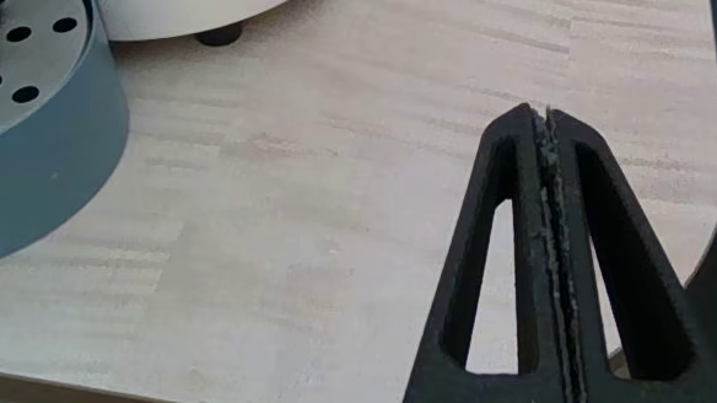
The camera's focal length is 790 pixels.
Question: When you look at this photo, can you tell me which of the two, the table seen at (464, 9) or the surface at (296, 401), is positioned farther away from the camera that took it?
Answer: the table seen at (464, 9)

Question: Compute the depth of the surface at (28, 76) in camera coordinates. Report lengths in centimeters.
Answer: around 26.3cm

Question: How far is the surface at (151, 270) from where the picture was taken, in centimeters?
Answer: around 27.3cm

Question: Camera-to-surface at (475, 33) range, in centimeters?
Answer: around 33.8cm

